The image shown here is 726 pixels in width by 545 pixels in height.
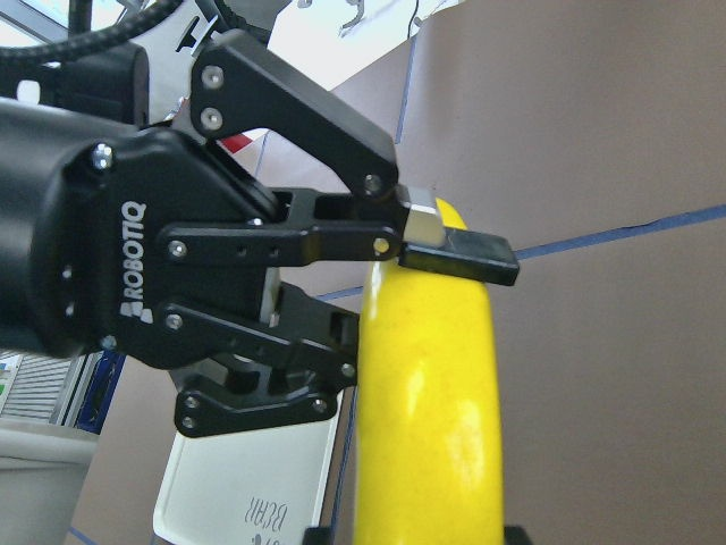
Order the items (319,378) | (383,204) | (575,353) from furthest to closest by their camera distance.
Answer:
(575,353) > (319,378) > (383,204)

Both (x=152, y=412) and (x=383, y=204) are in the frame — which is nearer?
(x=383, y=204)

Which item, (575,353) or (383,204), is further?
(575,353)

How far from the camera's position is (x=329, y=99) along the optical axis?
0.482ft

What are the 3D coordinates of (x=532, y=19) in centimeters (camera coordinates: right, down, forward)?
(18.9, -28.1, 58.8)

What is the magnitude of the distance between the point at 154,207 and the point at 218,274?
2.7 centimetres

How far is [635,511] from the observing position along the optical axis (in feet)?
1.104

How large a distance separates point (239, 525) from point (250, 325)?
0.562 meters

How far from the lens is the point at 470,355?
146 mm

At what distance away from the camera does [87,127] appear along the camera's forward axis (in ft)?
0.492

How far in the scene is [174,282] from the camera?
0.536ft

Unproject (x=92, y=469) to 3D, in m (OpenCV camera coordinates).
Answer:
(-0.556, 0.407, 1.070)

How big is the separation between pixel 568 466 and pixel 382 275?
0.956 feet

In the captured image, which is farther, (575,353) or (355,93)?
(355,93)

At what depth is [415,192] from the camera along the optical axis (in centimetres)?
16.5

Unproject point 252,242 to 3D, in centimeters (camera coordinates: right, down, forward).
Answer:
(-3.3, -0.8, 15.3)

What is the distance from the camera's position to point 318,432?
1.947 feet

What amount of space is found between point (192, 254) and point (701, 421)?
12.99 inches

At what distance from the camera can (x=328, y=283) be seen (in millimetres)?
693

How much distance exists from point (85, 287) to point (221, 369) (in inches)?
2.21

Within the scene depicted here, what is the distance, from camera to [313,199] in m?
0.173

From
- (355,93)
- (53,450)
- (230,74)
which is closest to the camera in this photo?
(230,74)

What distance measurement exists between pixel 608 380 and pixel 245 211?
324 millimetres
